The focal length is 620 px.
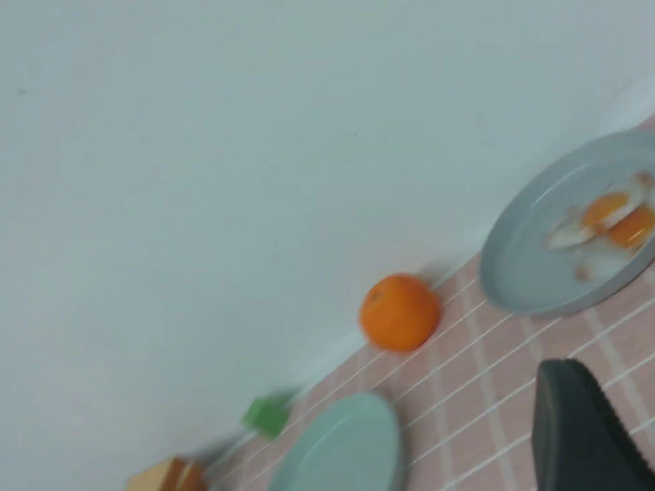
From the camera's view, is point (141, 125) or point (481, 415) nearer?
point (481, 415)

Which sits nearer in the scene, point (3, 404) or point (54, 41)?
point (54, 41)

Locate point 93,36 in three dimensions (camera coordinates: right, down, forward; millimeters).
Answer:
(-194, -174, 540)

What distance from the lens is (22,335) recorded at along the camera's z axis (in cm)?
71.8

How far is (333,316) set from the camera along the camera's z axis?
67.1 centimetres

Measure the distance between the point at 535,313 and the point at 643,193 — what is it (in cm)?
11.7

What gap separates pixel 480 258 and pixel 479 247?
62mm

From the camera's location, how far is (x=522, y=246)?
539mm

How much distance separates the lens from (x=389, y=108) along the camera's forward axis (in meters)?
0.55

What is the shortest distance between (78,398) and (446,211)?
49.4cm

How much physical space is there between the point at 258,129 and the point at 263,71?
5.2 cm

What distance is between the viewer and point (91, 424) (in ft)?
2.58

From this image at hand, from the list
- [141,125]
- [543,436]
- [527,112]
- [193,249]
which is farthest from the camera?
[193,249]

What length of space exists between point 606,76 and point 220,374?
0.51 metres

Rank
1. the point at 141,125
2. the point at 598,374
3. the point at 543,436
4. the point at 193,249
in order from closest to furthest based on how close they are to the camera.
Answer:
the point at 543,436
the point at 598,374
the point at 141,125
the point at 193,249

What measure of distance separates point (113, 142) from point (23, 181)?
10.1 centimetres

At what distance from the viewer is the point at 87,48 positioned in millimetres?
545

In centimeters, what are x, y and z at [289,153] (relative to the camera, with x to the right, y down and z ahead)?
(-3.5, -8.6, 58.0)

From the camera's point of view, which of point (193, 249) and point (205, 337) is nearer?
point (193, 249)

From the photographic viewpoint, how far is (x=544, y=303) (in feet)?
1.53

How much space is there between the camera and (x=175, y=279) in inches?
26.14

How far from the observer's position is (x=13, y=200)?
2.064ft

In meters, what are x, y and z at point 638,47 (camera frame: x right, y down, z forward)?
(0.260, -0.166, 0.503)
